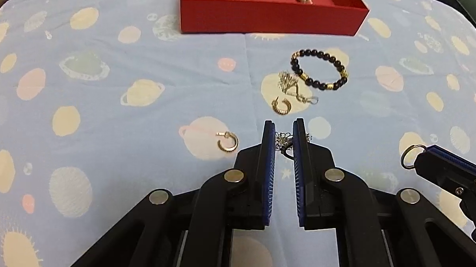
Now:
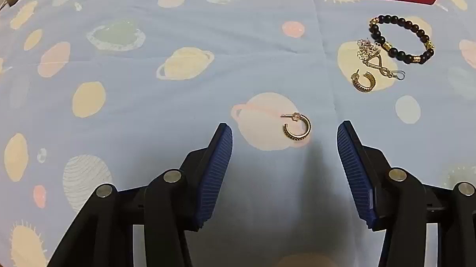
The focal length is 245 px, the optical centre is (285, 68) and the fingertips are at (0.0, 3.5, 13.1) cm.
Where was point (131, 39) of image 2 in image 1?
[98, 70]
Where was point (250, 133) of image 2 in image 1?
[193, 147]
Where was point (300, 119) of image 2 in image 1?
[230, 136]
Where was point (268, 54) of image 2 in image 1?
[206, 85]
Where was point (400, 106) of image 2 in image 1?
[312, 125]
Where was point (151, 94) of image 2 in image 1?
[117, 117]
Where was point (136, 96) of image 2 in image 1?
[105, 118]
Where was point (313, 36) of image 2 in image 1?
[242, 70]
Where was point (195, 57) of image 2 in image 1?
[149, 87]
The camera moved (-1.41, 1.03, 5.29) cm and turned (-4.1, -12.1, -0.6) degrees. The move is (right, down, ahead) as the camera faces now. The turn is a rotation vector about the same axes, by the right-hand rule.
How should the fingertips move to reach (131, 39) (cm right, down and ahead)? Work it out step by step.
Same point in image 1: (98, 70)
Lens distortion: too large to triangulate
Depth ≈ 18.3 cm
Right of the camera ≈ -13.6 cm
Down from the camera ≈ -2.6 cm
Offset = (right, down, depth) - fingertips = (-13.6, -2.6, 18.3) - (0.0, 3.5, 13.1) = (-13.6, -6.1, 5.2) cm
Would the fingertips close on that exact spot? no
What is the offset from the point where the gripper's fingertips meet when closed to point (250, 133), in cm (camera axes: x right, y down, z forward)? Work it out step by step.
Same point in image 1: (193, 147)
Lens distortion: too large to triangulate
Depth ≈ 15.0 cm
Right of the camera ≈ -2.3 cm
Down from the camera ≈ 4.1 cm
Offset = (right, down, depth) - fingertips = (-2.3, 4.1, 15.0) - (0.0, 3.5, 13.1) = (-2.3, 0.6, 1.9) cm
Would the fingertips close on that exact spot? no
